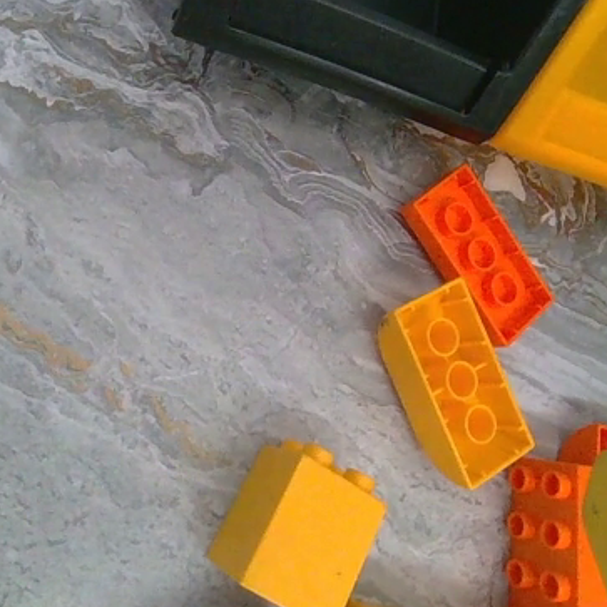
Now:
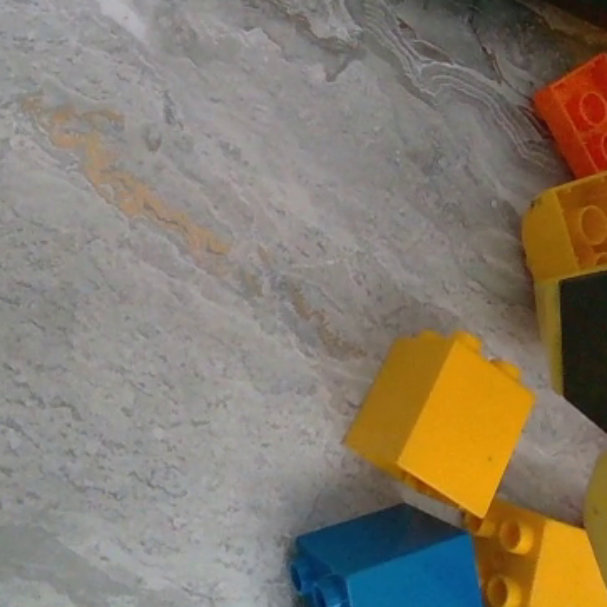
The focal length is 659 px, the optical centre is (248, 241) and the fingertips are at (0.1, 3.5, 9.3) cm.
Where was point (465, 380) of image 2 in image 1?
[313, 495]
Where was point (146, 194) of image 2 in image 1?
[5, 316]
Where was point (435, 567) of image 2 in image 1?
out of view
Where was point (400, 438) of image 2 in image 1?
[247, 557]
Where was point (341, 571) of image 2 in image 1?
out of view
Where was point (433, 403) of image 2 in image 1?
[278, 520]
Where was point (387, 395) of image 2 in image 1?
[245, 507]
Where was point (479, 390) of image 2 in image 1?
[327, 504]
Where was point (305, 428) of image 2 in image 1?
[166, 542]
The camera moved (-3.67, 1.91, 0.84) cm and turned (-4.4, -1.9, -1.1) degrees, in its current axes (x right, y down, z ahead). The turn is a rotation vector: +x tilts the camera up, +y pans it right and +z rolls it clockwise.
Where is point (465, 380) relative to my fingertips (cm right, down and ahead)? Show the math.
In image 1: (313, 495)
Lens distortion: small
With the camera's turn undone = (313, 495) rotated by (4.4, 1.9, 1.1) degrees = (329, 441)
Disparity in x = 329 - 465 = -136 px
Pixels from centre = 329 - 248 = 81 px
Depth = (focal length * move right - pixels from centre * move ahead) / disparity = (659 * (-3.67) - 81 * 0.84) / (-136) = (-2418.53 - 68.04) / (-136) = -2486.57 / (-136) = 18.3 cm
Right of the camera = (x - centre x) * depth / focal length = (465 - 248) * 18.3 / 659 = 6.0 cm
Down from the camera = (y - centre y) * depth / focal length = (380 - 241) * 18.3 / 659 = 3.9 cm
From the fingertips = (right, down, depth) - fingertips = (6.0, 3.9, 18.3) - (0.1, 3.5, 9.3) = (5.9, 0.4, 9.0) cm
Between the fingers? no
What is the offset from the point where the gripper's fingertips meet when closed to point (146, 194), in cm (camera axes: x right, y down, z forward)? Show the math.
In image 1: (5, 316)
Lens distortion: small
With the camera's turn undone = (5, 316) rotated by (4.4, 1.9, 1.1) degrees = (30, 260)
Disparity in x = 30 - 146 = -116 px
Pixels from centre = 30 - 248 = -218 px
Depth = (focal length * move right - pixels from centre * move ahead) / disparity = (659 * (-3.67) - (-218) * 0.84) / (-116) = (-2418.53 - (-183.12)) / (-116) = -2235.41 / (-116) = 19.3 cm
Right of the camera = (x - centre x) * depth / focal length = (146 - 248) * 19.3 / 659 = -3.0 cm
Down from the camera = (y - centre y) * depth / focal length = (194 - 241) * 19.3 / 659 = -1.4 cm
From the fingertips = (right, down, depth) - fingertips = (-3.0, -1.4, 19.3) - (0.1, 3.5, 9.3) = (-3.1, -4.9, 10.0) cm
Between the fingers? no
